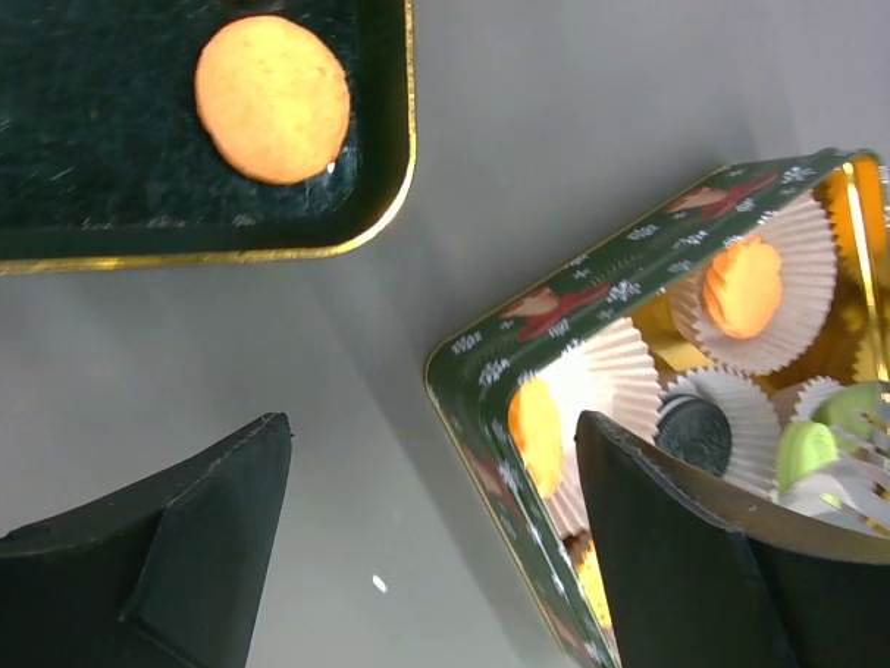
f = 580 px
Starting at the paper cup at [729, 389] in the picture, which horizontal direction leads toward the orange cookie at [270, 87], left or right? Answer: Left.
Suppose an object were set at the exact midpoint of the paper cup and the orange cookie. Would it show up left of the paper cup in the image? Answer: Yes.
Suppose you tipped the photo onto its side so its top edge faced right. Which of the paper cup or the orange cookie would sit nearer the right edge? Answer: The orange cookie.
